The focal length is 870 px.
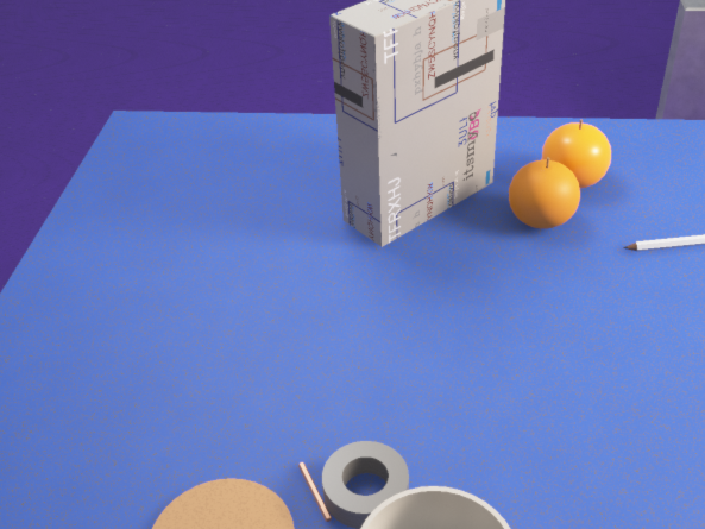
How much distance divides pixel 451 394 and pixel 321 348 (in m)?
0.115

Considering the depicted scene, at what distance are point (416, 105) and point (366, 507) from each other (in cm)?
34.7

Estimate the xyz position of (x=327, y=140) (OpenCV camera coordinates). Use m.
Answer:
(-0.028, -0.137, 0.959)

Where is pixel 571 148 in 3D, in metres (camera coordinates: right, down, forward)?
(0.209, -0.112, 0.829)

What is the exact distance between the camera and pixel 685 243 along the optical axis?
2.582 ft

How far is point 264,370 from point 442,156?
0.265m

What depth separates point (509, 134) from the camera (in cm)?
95.1

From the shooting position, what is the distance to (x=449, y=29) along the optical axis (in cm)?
72.7

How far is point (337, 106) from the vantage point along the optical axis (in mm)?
762

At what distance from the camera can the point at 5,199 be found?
2301 millimetres

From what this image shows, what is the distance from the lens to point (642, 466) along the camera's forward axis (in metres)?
0.611

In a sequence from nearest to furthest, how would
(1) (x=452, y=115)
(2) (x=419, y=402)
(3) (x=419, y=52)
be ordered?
(2) (x=419, y=402) < (3) (x=419, y=52) < (1) (x=452, y=115)

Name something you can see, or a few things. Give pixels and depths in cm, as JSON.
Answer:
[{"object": "pencil", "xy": [674, 243], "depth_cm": 78.6}, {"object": "box", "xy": [416, 100], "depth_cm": 74.3}]

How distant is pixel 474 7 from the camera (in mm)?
735

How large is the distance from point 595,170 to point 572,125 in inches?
2.01

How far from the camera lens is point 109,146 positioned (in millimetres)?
970

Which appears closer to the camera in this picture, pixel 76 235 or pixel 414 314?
pixel 414 314

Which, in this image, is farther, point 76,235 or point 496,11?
point 76,235
